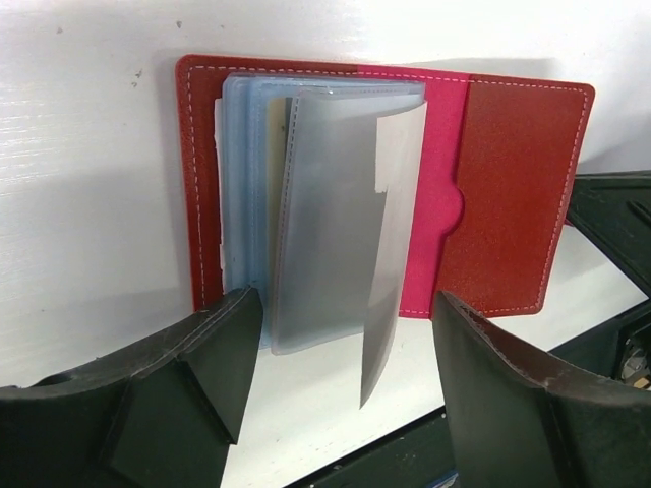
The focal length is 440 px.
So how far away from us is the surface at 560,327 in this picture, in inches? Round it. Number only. 11
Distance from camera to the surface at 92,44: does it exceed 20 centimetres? No
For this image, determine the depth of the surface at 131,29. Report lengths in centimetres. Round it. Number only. 12
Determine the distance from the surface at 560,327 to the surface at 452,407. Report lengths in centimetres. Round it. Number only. 21
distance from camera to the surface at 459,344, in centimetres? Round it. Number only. 11
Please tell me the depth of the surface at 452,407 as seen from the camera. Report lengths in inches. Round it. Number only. 4
